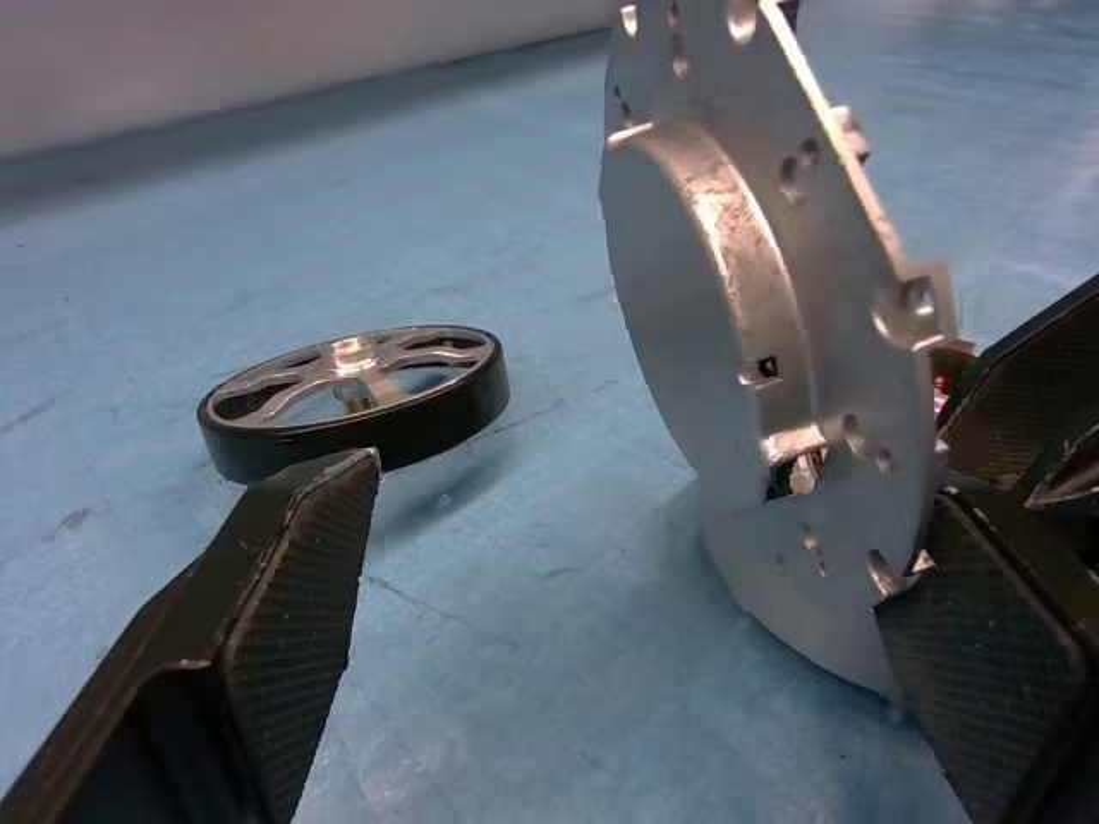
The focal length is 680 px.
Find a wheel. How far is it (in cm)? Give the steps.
Pixel: (406, 393)
Opposite edges: (200, 423), (507, 385)
Span in the image = sqrt((507 - 200)^2 + (423 - 385)^2) = 309 px
Real span: about 7.9 cm
Depth = focal length * real span / span in the image = 680 * 7.9 / 309 = 17.4 cm
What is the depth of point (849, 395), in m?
0.079
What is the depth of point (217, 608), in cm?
6.4
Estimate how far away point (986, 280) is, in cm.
25.4
